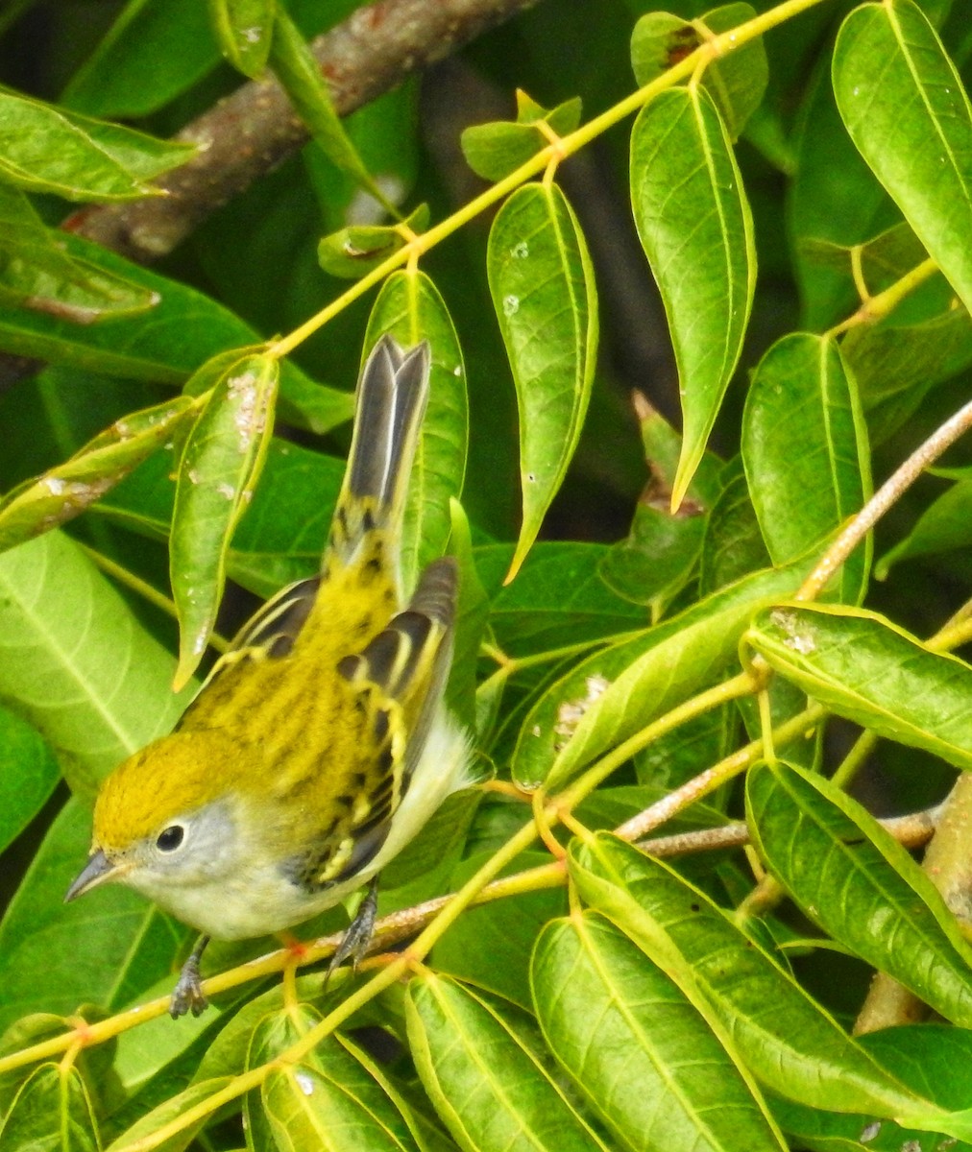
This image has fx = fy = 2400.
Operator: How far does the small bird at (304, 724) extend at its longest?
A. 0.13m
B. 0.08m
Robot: A.
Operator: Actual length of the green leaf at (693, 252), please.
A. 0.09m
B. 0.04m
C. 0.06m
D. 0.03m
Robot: C.
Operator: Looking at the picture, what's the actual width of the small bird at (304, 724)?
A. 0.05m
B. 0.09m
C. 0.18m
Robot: A.
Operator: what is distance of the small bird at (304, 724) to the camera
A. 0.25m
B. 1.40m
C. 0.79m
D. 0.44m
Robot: D.
